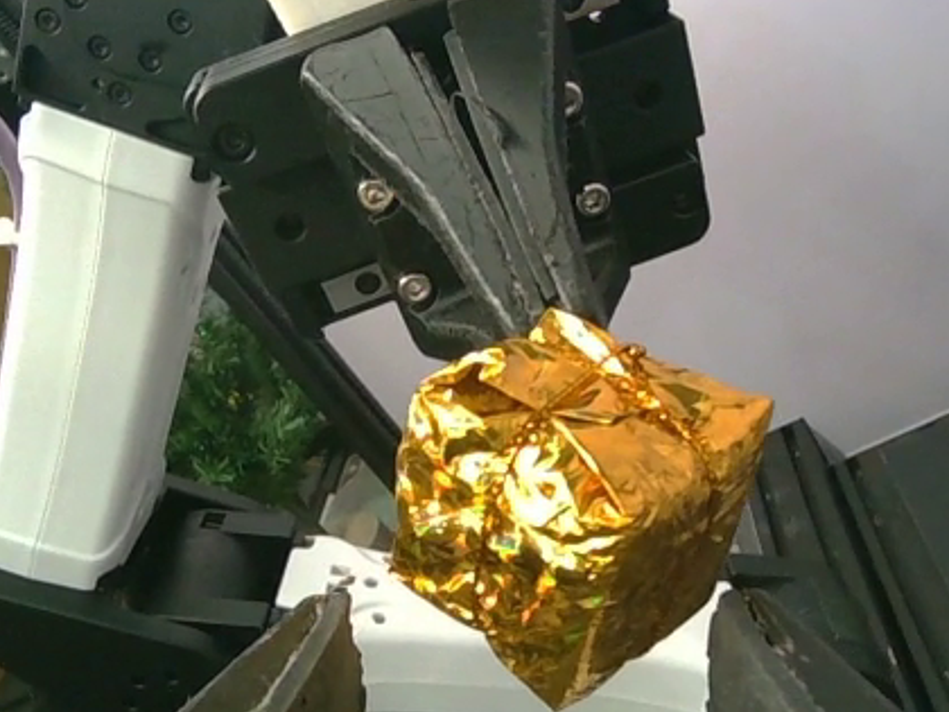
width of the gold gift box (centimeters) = 3.9
